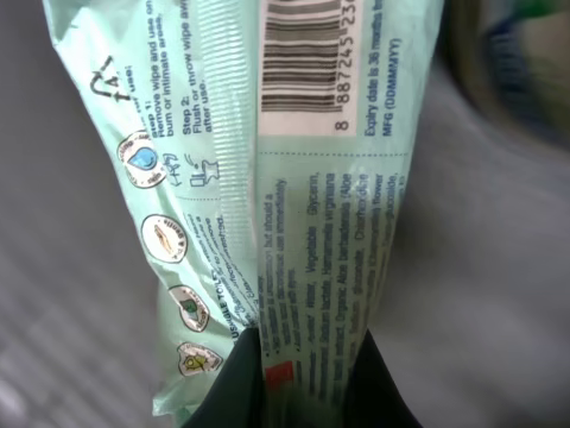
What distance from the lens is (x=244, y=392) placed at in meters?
0.065

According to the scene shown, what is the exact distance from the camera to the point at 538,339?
120 mm

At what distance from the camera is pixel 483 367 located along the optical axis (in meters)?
0.127

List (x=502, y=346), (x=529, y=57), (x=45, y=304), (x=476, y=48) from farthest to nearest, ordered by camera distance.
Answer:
(x=45, y=304) > (x=502, y=346) > (x=476, y=48) > (x=529, y=57)

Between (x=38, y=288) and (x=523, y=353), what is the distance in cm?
17.1

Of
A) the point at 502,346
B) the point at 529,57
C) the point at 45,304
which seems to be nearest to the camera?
the point at 529,57

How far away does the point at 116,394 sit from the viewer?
155 mm

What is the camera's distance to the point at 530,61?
61 mm

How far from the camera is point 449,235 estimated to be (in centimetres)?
11.5

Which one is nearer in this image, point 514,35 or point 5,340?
point 514,35

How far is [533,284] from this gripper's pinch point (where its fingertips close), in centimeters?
8.0

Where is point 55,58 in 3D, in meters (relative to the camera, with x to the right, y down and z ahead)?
(-0.069, -0.047, 0.115)

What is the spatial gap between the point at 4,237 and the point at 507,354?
17.9 cm

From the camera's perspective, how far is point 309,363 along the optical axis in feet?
0.221

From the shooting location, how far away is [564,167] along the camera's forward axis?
0.342 ft

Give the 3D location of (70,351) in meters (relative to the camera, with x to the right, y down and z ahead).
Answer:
(-0.085, 0.055, 0.151)

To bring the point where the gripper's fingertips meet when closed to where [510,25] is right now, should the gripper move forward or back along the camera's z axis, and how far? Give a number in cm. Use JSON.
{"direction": "back", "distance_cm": 3.2}

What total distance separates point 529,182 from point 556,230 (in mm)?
17

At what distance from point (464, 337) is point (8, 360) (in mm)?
177

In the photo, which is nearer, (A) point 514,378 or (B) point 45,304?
(A) point 514,378

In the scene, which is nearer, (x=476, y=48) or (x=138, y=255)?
(x=476, y=48)

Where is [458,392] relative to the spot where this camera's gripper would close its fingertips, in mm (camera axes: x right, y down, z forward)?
(61, 27, 36)

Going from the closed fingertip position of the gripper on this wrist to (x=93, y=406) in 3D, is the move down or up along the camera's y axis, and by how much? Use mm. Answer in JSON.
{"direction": "down", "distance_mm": 46}

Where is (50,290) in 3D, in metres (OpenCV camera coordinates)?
(-0.088, 0.029, 0.143)

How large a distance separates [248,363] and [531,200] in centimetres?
9.0

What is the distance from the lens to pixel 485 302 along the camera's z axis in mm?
120
